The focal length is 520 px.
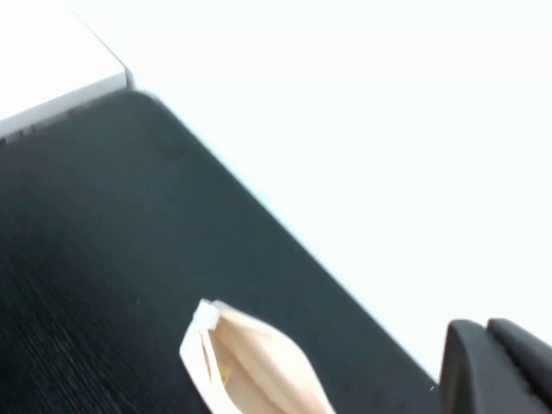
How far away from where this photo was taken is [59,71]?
0.73 metres

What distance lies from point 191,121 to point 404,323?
0.38 m

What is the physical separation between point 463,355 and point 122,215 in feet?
1.82

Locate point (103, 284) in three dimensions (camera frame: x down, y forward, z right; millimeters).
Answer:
(77, 563, -178)

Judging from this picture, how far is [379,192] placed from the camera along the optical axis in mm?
502

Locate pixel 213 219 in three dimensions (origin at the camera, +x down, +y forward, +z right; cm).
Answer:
(0.8, 63.6, -6.8)

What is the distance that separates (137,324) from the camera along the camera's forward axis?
0.55 meters

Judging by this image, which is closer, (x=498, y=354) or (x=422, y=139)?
(x=498, y=354)

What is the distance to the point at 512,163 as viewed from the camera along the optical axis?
1.254 feet

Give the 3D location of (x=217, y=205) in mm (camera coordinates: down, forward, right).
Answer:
(-9, 649, -64)

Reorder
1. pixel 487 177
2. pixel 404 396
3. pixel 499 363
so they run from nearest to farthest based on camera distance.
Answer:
pixel 499 363 → pixel 487 177 → pixel 404 396

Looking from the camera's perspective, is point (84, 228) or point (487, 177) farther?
point (84, 228)

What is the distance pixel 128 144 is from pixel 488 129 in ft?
1.49

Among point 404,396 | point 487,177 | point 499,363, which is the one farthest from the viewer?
point 404,396

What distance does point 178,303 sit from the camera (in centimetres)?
56.7

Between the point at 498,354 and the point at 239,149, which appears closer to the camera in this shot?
the point at 498,354

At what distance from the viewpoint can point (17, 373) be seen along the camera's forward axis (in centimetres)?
49.6

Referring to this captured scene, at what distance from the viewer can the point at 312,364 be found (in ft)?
1.83

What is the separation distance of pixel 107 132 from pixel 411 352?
46.5 centimetres

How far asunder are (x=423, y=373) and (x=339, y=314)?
11.1cm

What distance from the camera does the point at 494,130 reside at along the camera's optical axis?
0.38 m

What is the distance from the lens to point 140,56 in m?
0.72

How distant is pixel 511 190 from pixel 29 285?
0.47 m
